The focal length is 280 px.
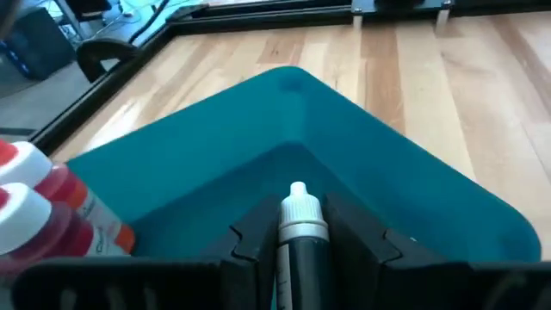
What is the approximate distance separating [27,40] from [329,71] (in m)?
3.231

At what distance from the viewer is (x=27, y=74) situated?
2549mm

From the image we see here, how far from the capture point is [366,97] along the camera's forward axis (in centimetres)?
28.0

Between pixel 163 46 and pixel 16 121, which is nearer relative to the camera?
pixel 163 46

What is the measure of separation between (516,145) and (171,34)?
49.4 centimetres

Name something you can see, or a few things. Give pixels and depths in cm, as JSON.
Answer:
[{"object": "dark dropper bottle", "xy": [299, 237], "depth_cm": 8.5}]

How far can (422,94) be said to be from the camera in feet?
0.881

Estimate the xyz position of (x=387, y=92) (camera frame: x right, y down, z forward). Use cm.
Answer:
(11.1, -6.6, 28.0)

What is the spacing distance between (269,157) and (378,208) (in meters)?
0.098

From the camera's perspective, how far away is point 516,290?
0.035m

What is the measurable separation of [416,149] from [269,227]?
9.6cm

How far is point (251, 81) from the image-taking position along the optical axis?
0.207 meters

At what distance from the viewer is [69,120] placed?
32.0 centimetres

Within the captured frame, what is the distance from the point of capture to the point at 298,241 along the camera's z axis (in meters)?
0.085

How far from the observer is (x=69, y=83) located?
2443 millimetres

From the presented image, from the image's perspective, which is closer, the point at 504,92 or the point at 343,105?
the point at 343,105

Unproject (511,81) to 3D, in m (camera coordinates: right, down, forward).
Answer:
(0.222, -0.072, 0.261)

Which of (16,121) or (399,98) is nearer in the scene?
(399,98)
